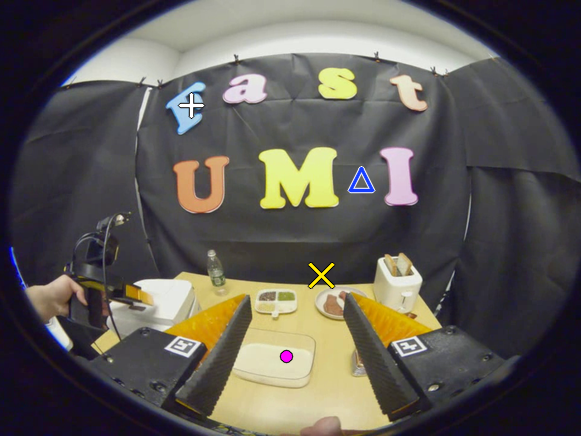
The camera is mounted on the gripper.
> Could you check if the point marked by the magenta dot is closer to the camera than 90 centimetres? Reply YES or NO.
YES.
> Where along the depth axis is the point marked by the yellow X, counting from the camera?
88.1 centimetres.
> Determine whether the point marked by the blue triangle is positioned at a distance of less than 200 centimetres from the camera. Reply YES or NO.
YES.
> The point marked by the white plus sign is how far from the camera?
77.3 centimetres.
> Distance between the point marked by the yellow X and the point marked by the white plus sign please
120.2 centimetres.
